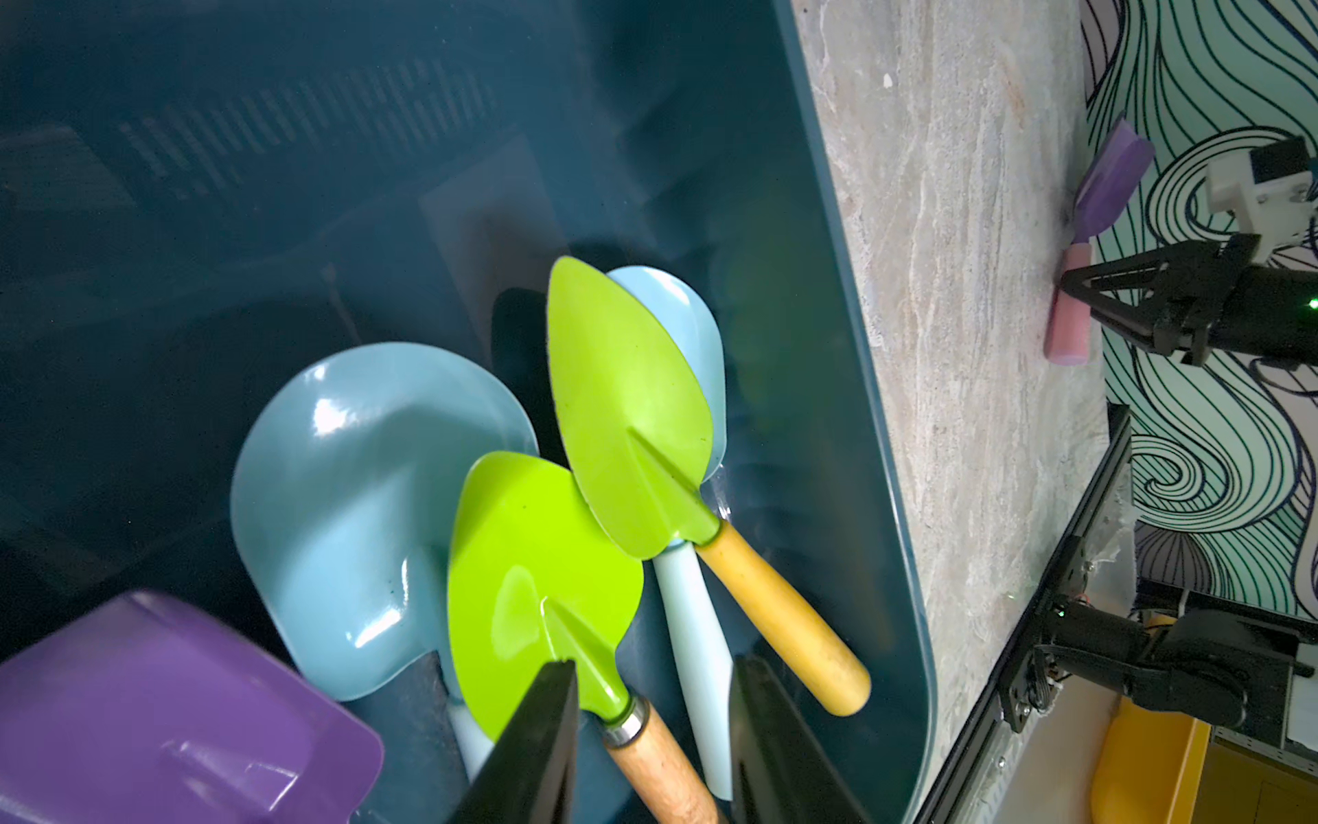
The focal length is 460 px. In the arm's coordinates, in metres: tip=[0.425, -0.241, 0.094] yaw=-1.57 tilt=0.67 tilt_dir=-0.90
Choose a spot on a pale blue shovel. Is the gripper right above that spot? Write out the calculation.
Pale blue shovel: pixel (368, 439)
Where the gripper would land: (560, 583)
Gap right in the image ~ -0.048 m
Gap up in the image ~ 0.043 m
Image right, in the arm's axes = (cos(yaw), sin(yaw)) = (cos(-1.57), sin(-1.57)) = (0.001, -1.000)
Image up, in the arm's axes = (-sin(yaw), cos(yaw)) = (1.000, 0.001)
Move = gap right * image right + gap up * image up = -0.048 * (0.001, -1.000) + 0.043 * (1.000, 0.001) = (0.043, 0.048) m
Goal = tip + move = (0.425, -0.241) + (0.043, 0.048) = (0.468, -0.193) m
Distance to move = sqrt(0.043**2 + 0.048**2) = 0.064 m
Lined up (within 0.02 m)? 0.064 >= 0.02, so no
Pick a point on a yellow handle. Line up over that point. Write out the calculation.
Yellow handle: pixel (803, 639)
Where the gripper would land: (560, 583)
Gap right in the image ~ 0.100 m
Gap up in the image ~ -0.041 m
Image right, in the arm's axes = (cos(yaw), sin(yaw)) = (cos(-1.57), sin(-1.57)) = (0.001, -1.000)
Image up, in the arm's axes = (-sin(yaw), cos(yaw)) = (1.000, 0.001)
Move = gap right * image right + gap up * image up = 0.100 * (0.001, -1.000) + (-0.041) * (1.000, 0.001) = (-0.041, -0.100) m
Goal = tip + move = (0.425, -0.241) + (-0.041, -0.100) = (0.384, -0.341) m
Distance to move = sqrt((-0.041)**2 + (-0.100)**2) = 0.108 m
Already lined up (within 0.02 m)? 0.108 >= 0.02, so no
